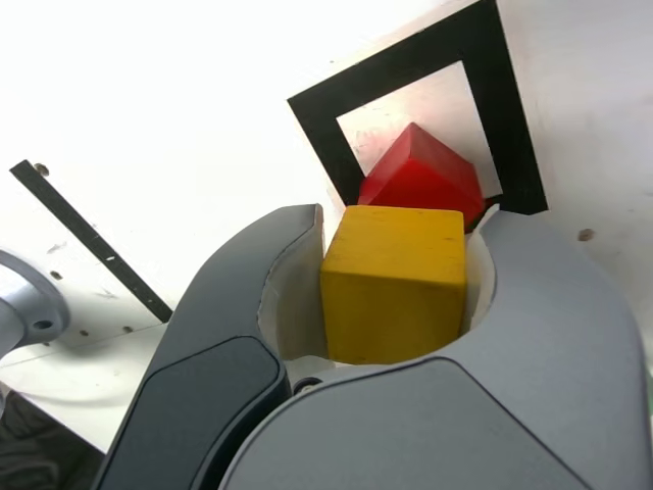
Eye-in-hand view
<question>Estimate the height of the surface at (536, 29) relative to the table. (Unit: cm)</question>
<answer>It's 0.0 centimetres up.</answer>
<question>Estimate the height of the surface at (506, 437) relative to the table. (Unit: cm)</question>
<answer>Its height is 16.1 centimetres.</answer>
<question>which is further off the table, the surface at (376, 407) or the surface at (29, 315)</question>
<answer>The surface at (376, 407) is higher.</answer>
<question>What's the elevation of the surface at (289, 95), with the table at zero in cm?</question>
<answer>It's 0.0 centimetres up.</answer>
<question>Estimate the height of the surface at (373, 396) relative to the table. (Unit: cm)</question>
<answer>It's 15.7 centimetres up.</answer>
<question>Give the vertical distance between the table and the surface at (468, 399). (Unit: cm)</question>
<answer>It's 15.6 centimetres up.</answer>
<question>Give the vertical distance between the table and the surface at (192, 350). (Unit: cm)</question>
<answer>It's 14.9 centimetres up.</answer>
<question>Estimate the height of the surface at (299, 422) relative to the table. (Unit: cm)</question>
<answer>Its height is 16.2 centimetres.</answer>
